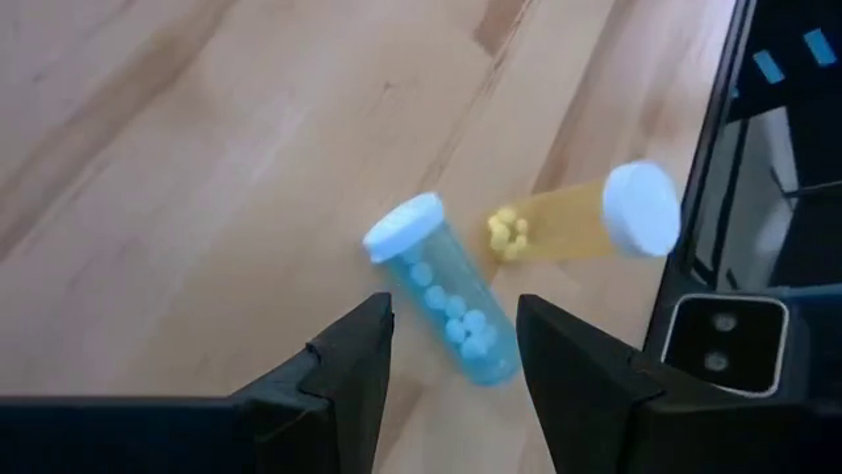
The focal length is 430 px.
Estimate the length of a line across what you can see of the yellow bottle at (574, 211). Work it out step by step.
Real span ≈ 6.4 cm
Edge pixels: (492, 215), (680, 207)
Span in the image = √((680 − 492)² + (215 − 207)²) = 188 px
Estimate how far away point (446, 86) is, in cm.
16.3
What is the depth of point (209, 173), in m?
0.12
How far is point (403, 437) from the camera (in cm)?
14.0
